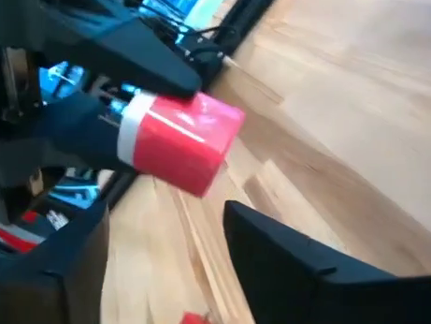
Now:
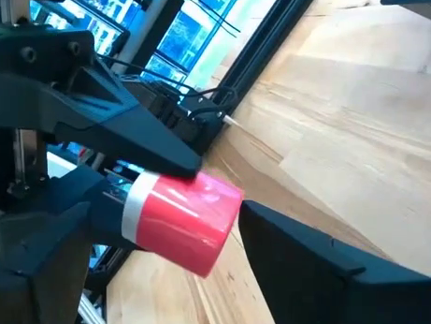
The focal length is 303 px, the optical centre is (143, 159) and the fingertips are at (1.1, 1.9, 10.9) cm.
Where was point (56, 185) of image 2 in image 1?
[51, 111]
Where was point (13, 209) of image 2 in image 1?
[9, 135]
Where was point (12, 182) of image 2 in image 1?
[5, 108]
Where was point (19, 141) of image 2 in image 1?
[8, 65]
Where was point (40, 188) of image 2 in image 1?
[35, 115]
